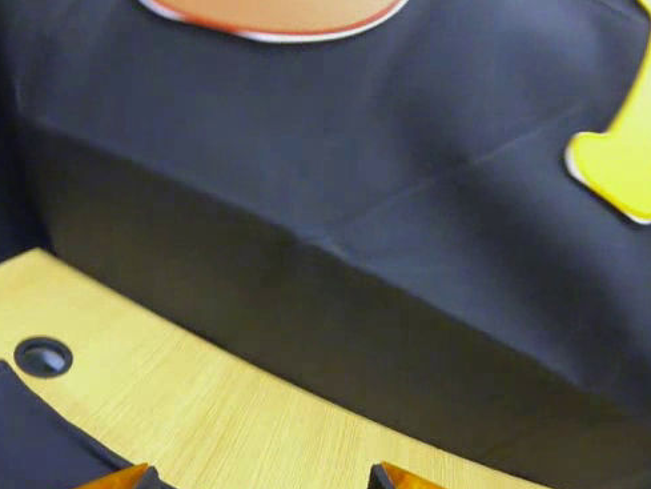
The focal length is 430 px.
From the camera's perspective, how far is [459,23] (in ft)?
0.969

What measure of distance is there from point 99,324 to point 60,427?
17.1 cm

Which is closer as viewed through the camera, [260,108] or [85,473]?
[85,473]

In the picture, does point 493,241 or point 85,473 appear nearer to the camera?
point 85,473

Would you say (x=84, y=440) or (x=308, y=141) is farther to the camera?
(x=308, y=141)

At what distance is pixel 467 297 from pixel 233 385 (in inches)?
9.50

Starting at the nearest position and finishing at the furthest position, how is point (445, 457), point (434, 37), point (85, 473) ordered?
point (85, 473)
point (434, 37)
point (445, 457)

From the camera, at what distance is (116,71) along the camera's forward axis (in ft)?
1.077

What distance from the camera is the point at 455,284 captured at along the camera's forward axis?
346 millimetres

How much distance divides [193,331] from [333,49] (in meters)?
0.341

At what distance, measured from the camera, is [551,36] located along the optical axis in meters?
0.287

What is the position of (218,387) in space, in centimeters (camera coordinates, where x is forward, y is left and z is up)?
(37.7, 10.1, -15.4)

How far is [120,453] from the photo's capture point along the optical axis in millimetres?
252

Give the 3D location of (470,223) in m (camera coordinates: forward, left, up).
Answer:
(0.333, -0.118, 0.022)

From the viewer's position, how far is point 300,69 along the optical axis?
32.0 cm

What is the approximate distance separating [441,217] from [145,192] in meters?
0.256

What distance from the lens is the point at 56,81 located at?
33.3 cm

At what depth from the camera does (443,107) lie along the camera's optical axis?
314mm

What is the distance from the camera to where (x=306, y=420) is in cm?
38.5

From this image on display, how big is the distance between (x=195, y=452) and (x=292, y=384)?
0.155m

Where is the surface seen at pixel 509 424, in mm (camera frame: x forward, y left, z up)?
(390, -204, -208)

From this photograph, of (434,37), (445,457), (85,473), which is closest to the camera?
(85,473)

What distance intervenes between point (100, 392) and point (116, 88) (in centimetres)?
30.8
